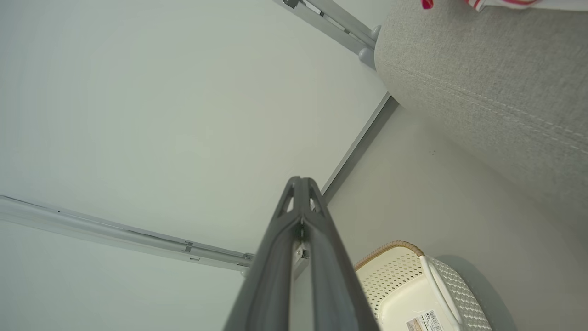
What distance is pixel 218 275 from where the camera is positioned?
0.864 meters

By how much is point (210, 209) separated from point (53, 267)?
0.496 m

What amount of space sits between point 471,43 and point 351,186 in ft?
2.300

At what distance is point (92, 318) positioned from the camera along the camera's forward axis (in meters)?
0.730

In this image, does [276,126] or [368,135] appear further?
[368,135]

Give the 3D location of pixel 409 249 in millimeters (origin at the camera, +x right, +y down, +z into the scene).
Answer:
(224, 163, 430)

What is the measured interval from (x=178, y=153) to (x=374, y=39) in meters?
0.723

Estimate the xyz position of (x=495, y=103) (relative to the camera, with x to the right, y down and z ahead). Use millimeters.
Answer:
(170, -52, 184)

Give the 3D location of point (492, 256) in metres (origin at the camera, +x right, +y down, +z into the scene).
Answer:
(0.367, 0.169, 0.400)

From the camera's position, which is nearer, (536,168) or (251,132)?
(536,168)

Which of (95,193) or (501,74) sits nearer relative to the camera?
(501,74)

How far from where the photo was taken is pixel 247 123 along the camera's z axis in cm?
74.7

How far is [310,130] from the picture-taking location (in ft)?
2.564

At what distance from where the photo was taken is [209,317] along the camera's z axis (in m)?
0.737

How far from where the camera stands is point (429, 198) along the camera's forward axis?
1.828ft

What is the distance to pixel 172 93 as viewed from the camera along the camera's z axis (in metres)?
0.676

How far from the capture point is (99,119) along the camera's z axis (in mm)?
685

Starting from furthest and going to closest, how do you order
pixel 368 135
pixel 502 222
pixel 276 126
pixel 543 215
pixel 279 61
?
pixel 368 135 > pixel 276 126 > pixel 279 61 > pixel 502 222 > pixel 543 215

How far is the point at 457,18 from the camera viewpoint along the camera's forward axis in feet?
0.722

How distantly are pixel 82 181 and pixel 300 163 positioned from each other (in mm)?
788

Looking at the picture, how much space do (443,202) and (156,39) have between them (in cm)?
84.6

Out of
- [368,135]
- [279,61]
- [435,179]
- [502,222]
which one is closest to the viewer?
[502,222]

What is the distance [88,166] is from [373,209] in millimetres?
976
